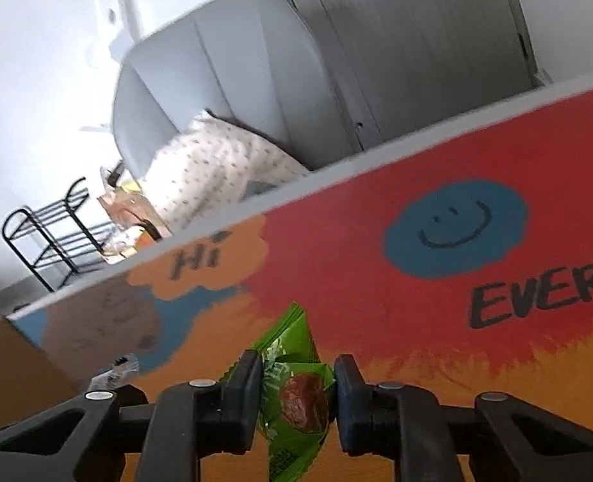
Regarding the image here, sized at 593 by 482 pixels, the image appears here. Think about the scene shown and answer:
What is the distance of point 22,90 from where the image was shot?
1.820 metres

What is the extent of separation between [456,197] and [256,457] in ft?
0.681

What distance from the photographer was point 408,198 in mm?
334

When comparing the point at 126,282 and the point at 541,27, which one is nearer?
the point at 126,282

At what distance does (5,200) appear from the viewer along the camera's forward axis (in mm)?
2185

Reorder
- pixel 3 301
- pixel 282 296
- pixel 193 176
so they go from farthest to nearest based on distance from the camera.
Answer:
pixel 3 301 > pixel 193 176 > pixel 282 296

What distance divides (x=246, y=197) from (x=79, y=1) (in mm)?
1383

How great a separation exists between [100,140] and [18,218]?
96.2cm

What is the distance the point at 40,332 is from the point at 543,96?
53.8 centimetres

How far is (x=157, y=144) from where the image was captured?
942 mm

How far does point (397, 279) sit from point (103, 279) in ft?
1.072

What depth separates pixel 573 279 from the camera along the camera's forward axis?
0.214m

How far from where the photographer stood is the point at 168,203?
0.882 m

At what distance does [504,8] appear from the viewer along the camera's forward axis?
1533mm

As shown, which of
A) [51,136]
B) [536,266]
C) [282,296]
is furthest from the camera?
[51,136]

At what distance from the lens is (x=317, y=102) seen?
32.87 inches

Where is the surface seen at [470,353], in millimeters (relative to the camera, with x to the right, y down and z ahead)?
(83, 54, 214)

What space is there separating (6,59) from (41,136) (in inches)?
16.12

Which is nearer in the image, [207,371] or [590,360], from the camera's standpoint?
[590,360]

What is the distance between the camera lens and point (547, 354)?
0.191 metres

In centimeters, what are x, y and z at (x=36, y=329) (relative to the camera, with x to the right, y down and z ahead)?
(-28.3, 9.5, 46.1)

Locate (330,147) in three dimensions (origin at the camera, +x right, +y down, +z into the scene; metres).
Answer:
(0.061, -0.172, 0.866)

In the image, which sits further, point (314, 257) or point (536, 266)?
point (314, 257)
